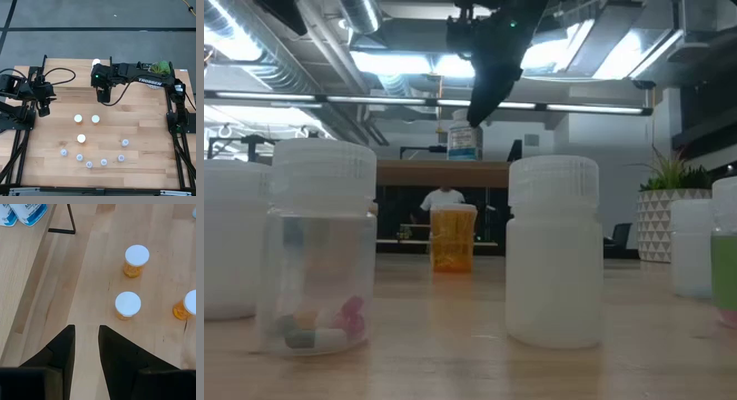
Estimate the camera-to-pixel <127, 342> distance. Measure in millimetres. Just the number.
82
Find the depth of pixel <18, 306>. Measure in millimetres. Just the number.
246
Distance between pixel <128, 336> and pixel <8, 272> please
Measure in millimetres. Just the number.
262
